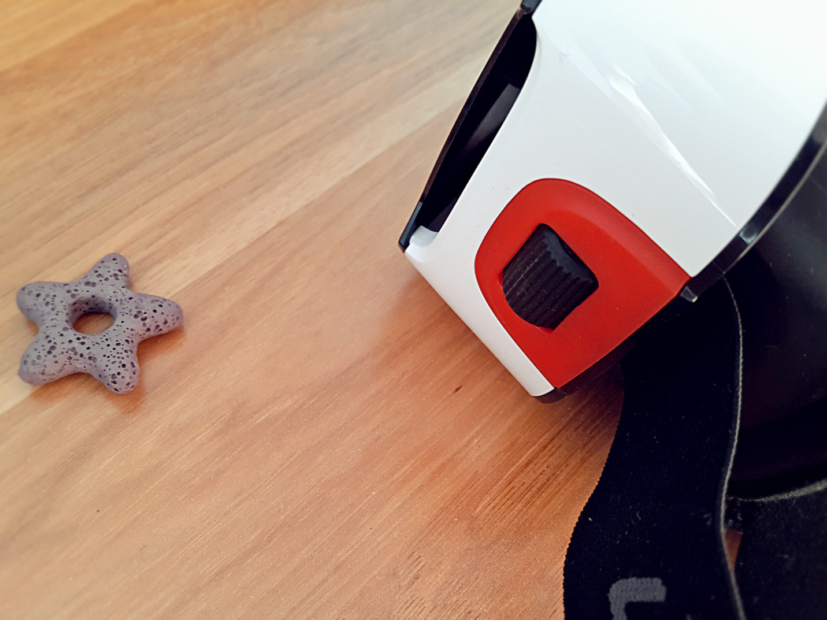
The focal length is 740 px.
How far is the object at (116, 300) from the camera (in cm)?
20.2
